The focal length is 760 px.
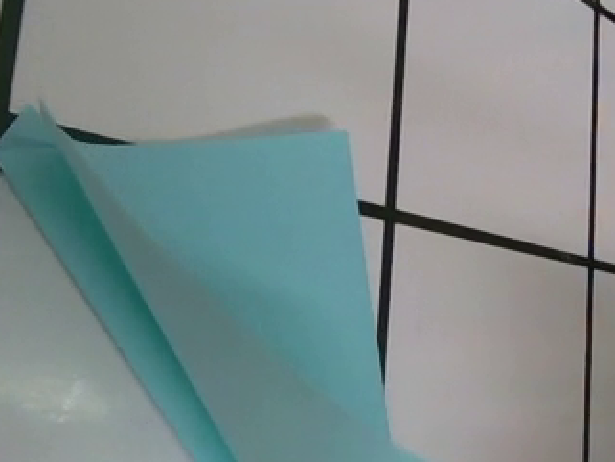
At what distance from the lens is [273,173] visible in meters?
0.187

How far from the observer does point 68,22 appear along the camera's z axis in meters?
0.161

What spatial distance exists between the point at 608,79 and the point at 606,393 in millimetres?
121

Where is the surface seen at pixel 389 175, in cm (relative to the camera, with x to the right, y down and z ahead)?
(2.3, -1.5, 21.0)

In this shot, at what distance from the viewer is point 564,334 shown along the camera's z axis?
25.2 cm

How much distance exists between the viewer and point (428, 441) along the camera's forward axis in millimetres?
209

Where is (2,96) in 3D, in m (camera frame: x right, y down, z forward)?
(-0.056, -0.025, 0.152)

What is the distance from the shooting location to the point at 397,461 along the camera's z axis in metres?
0.201

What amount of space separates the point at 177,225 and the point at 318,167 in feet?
0.138

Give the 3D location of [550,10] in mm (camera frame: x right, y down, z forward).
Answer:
(87, -79, 264)

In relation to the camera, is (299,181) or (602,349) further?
(602,349)

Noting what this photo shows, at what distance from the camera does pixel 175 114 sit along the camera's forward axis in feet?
0.568

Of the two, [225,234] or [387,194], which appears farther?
[387,194]

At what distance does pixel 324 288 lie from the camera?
0.193 metres

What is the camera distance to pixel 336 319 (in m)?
0.194

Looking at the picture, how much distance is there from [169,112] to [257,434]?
0.075m

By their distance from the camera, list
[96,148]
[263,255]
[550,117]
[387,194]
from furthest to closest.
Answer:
[550,117]
[387,194]
[263,255]
[96,148]

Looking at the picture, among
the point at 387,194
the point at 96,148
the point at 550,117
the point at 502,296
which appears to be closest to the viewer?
the point at 96,148

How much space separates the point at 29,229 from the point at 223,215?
0.137ft

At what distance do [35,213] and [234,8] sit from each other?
0.068m

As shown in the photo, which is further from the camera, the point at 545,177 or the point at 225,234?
the point at 545,177

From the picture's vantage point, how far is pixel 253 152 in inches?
7.25

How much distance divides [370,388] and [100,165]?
8.8cm
